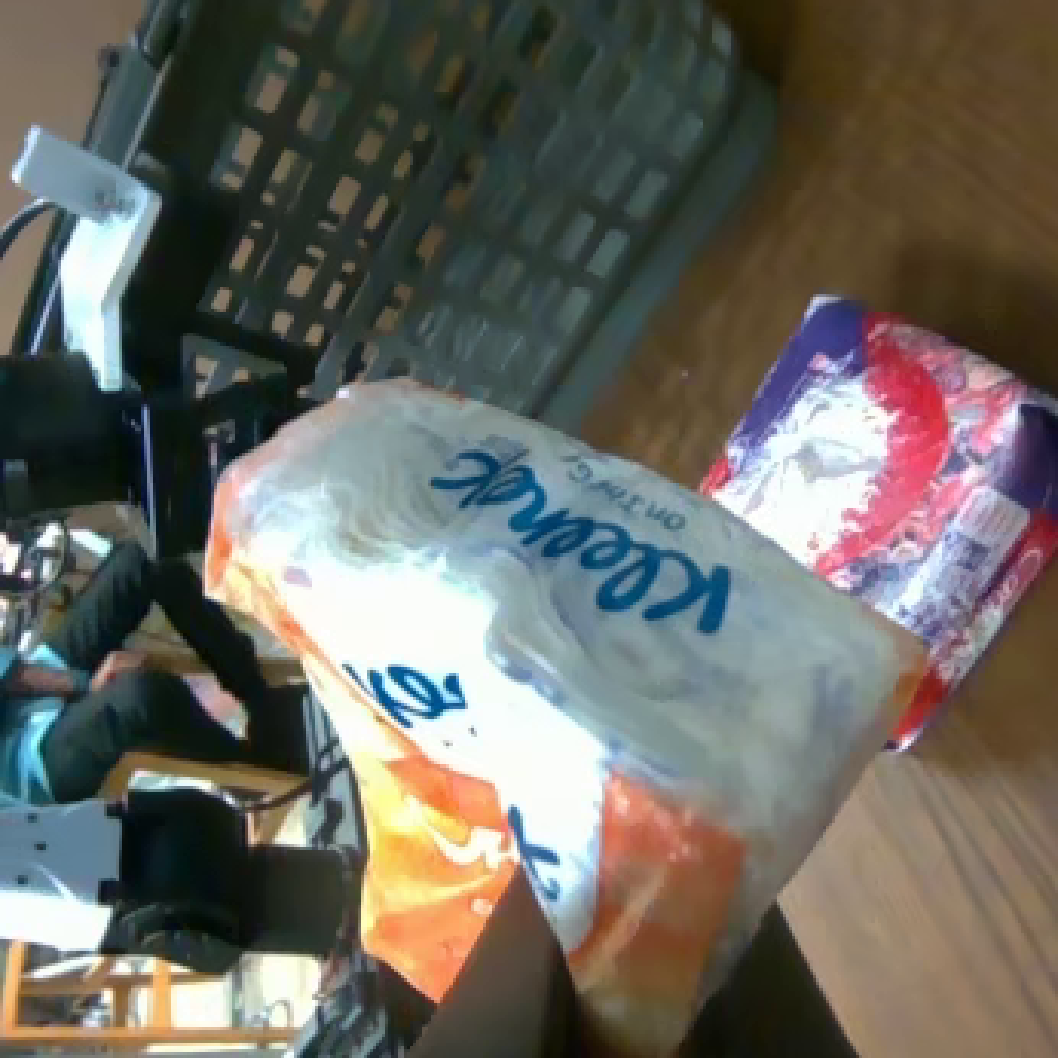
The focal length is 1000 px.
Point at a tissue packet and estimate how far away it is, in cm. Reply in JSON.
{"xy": [906, 466], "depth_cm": 32.6}
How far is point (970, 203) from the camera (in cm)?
41.3
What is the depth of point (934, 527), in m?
0.31
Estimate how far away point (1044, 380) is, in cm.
36.1
